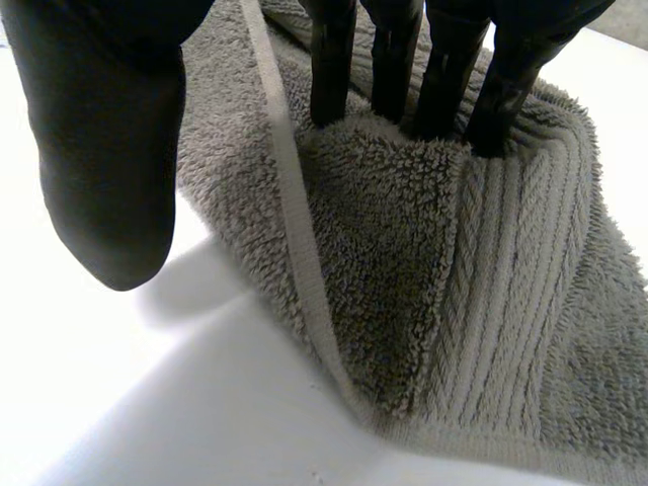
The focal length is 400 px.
> The surface at x=625, y=42 closer than 30 cm to the lens? Yes or no?
No.
> Depth estimate for the surface at x=622, y=42, please. Answer in centimeters.
56.0 cm.
> How far away does the surface at x=585, y=56 sit from the point where this was shot? Answer in centimeters.
49.9 cm.
> Give the 3D distance separating the surface at x=622, y=42 and the surface at x=625, y=42. Answer in centimeters.
1.3 cm.
